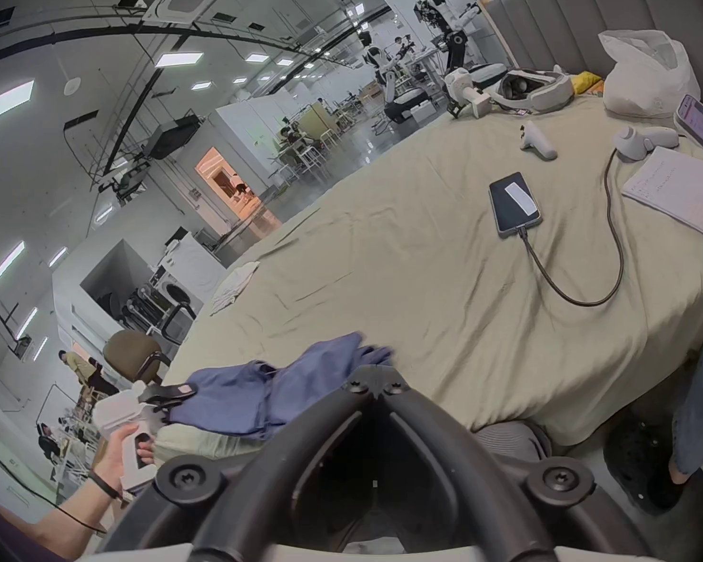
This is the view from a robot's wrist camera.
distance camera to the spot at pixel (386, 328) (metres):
0.40
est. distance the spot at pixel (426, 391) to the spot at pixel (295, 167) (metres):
6.63
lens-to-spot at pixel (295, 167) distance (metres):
6.09
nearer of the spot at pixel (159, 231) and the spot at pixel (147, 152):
spot at pixel (147, 152)
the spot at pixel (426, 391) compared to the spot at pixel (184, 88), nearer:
spot at pixel (426, 391)
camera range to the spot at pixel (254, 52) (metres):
5.26
